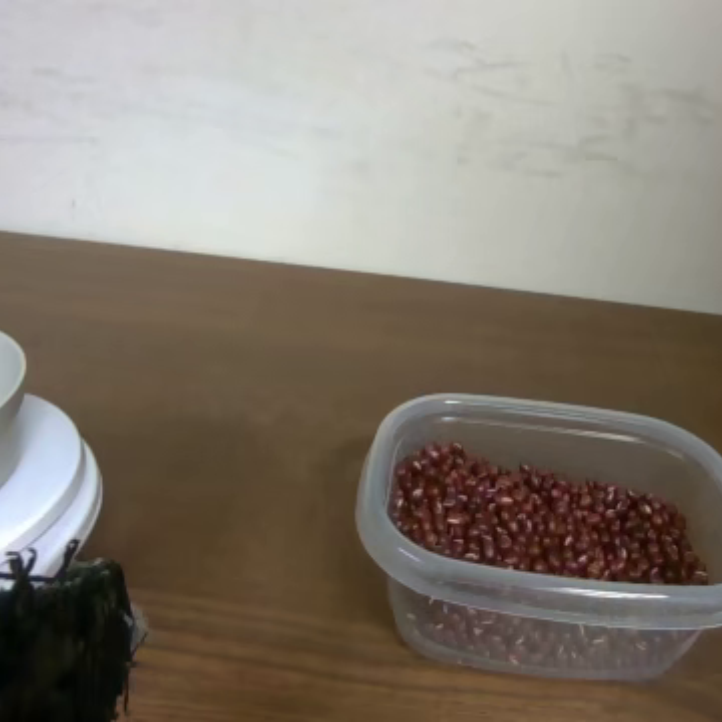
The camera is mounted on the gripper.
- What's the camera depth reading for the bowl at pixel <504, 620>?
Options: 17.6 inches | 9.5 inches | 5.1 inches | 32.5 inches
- 9.5 inches
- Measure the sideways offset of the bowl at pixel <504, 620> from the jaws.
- Right by 0.7 inches
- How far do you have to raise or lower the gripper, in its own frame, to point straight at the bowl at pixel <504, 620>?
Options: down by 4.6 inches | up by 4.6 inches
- down by 4.6 inches
